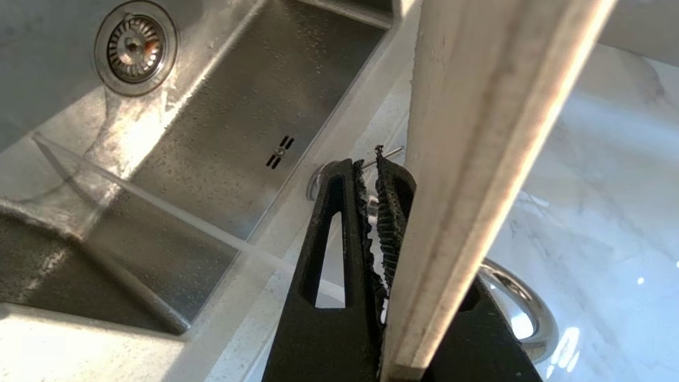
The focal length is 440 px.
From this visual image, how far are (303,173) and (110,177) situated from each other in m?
0.251

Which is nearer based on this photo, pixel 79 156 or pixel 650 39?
pixel 79 156

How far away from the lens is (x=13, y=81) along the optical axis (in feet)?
1.368

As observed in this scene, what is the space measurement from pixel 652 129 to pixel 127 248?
2.396 feet

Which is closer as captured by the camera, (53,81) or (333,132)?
(53,81)

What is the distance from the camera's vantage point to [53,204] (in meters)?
0.508

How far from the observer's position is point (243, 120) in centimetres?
59.5

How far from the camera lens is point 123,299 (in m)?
0.474

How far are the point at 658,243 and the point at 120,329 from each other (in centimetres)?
62.5

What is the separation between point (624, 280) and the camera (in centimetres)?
54.6

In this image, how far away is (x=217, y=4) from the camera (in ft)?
1.960

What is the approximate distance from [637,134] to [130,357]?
0.691m

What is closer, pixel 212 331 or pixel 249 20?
pixel 212 331

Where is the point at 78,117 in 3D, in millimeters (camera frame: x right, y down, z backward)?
(-303, -85, -491)

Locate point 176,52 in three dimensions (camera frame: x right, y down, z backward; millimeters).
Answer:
(-219, -184, -573)

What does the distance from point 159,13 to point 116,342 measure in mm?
383

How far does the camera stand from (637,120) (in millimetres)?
625

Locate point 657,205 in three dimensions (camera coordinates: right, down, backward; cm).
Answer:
(41.3, 1.9, -57.4)

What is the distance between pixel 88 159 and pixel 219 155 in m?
0.158

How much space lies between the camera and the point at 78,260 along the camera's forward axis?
20.41 inches

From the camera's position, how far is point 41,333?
0.977ft
